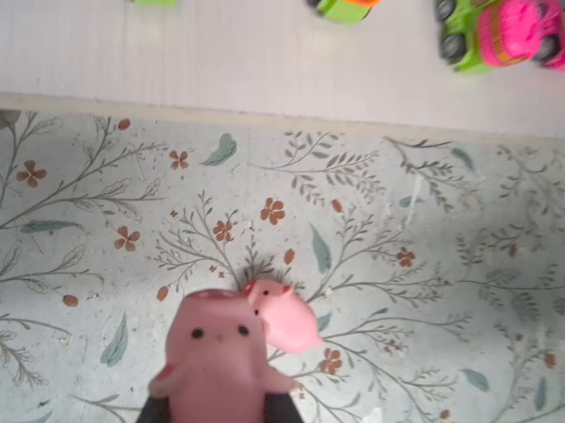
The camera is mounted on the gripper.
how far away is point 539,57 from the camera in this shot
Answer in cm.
24.2 cm
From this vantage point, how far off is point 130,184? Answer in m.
0.192 m
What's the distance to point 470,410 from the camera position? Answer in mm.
278 mm
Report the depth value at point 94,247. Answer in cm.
18.0 cm
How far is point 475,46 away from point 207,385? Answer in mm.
208 mm
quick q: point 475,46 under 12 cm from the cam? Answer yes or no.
no
